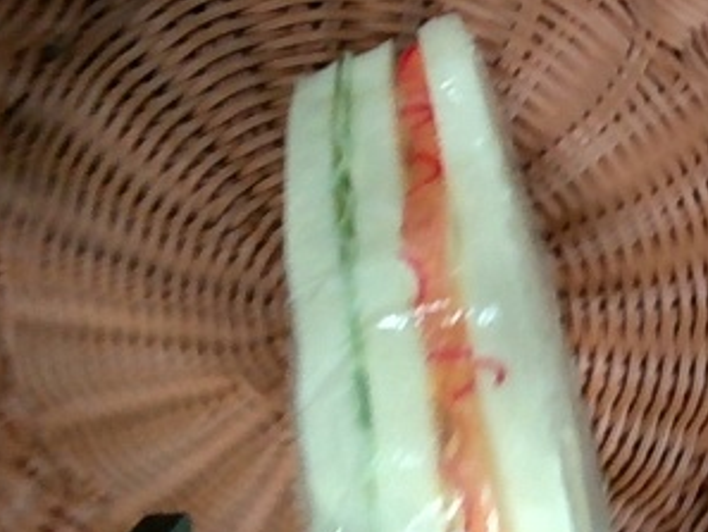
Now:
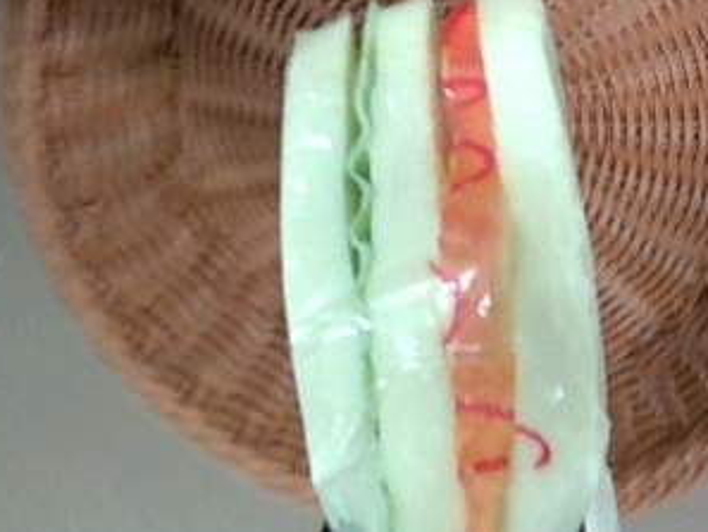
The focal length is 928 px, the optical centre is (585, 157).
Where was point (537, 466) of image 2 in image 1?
moved
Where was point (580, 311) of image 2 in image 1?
moved
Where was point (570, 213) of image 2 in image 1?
moved
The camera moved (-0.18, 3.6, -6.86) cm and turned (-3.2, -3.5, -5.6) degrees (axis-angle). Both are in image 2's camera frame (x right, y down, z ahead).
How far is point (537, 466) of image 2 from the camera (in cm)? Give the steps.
Same point in image 1: it moved, so can't triangulate
Depth by eye ~ 13.0 cm
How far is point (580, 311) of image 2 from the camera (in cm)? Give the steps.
Same point in image 1: it moved, so can't triangulate
Depth by eye ~ 14.0 cm
